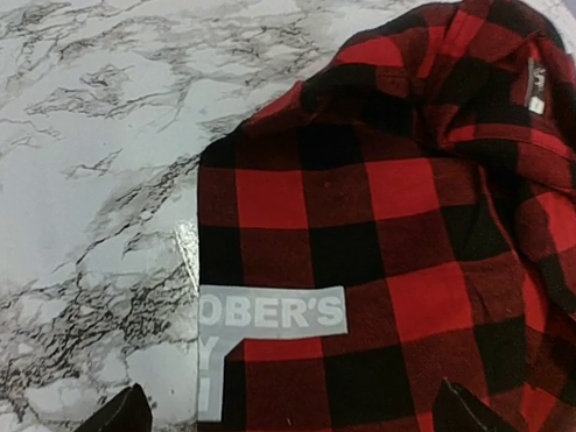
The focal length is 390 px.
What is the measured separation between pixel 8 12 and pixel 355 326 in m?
0.33

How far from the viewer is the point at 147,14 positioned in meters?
0.25

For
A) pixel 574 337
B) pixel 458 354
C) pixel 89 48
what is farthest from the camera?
pixel 89 48

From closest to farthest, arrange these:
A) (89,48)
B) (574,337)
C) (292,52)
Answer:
(574,337) < (89,48) < (292,52)

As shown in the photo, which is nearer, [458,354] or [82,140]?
[458,354]

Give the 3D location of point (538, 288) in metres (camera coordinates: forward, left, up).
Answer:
(0.194, -0.145, -0.043)

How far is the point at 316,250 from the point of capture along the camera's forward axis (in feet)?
0.70

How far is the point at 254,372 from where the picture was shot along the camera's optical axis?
0.18 meters

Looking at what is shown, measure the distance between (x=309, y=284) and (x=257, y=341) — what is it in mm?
41

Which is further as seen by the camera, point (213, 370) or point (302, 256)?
point (302, 256)

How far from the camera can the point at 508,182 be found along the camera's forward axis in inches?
8.65

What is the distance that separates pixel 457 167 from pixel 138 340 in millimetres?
204

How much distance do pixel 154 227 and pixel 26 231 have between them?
0.245 feet

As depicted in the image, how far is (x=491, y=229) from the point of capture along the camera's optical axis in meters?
0.20

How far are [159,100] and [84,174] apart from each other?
0.213 ft

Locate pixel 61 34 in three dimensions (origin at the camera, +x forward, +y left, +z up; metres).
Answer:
(0.227, 0.162, 0.128)

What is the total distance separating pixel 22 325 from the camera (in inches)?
6.59

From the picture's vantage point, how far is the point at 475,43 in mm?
221

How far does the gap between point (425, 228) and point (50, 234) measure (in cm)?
20.4

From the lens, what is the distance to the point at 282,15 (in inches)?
10.92

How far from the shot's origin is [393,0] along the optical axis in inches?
12.59

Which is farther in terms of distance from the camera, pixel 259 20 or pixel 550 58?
pixel 259 20

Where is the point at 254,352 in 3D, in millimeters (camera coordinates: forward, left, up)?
(188, 17, -68)
